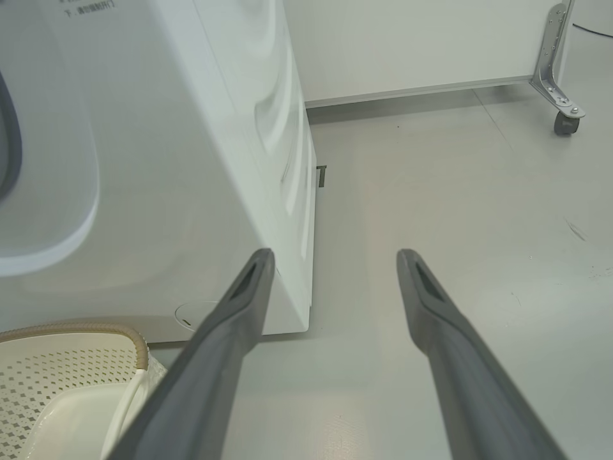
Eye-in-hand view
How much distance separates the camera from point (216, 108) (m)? 0.220 metres
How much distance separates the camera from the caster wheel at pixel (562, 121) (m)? 0.649 metres
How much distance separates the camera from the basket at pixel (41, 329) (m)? 0.377 metres
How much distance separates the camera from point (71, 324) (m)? 0.369 metres
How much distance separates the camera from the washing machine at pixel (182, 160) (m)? 0.237 metres
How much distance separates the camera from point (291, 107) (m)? 0.500 metres
